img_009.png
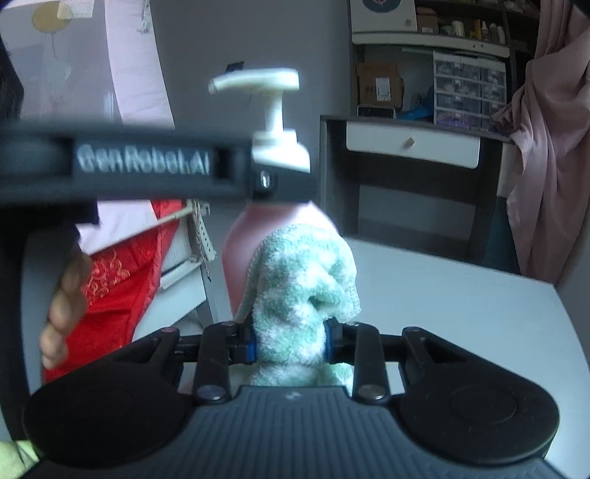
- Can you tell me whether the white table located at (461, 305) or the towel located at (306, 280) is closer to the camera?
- The towel.
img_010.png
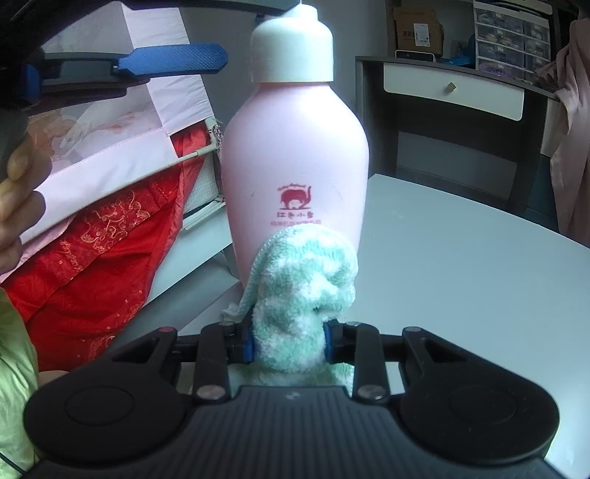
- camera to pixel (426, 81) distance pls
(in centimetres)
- 82.1 cm.
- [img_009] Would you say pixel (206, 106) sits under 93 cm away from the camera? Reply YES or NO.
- NO.
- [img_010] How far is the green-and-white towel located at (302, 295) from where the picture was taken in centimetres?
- 10.0 cm.
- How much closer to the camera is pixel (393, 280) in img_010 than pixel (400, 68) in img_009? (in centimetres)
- 102.6 cm.
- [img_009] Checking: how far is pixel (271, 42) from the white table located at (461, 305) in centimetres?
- 212.2 cm.
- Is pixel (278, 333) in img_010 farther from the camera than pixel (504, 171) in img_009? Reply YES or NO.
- NO.
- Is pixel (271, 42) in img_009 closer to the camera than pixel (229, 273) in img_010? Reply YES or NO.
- NO.
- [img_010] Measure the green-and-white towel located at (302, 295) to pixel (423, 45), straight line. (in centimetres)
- 155.0 cm.
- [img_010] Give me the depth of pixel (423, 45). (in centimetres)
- 101.0 cm.
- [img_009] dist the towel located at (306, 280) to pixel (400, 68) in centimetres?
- 168.6 cm.
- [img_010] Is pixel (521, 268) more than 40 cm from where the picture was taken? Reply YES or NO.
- NO.
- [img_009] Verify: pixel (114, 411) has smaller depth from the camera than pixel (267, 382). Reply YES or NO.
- YES.
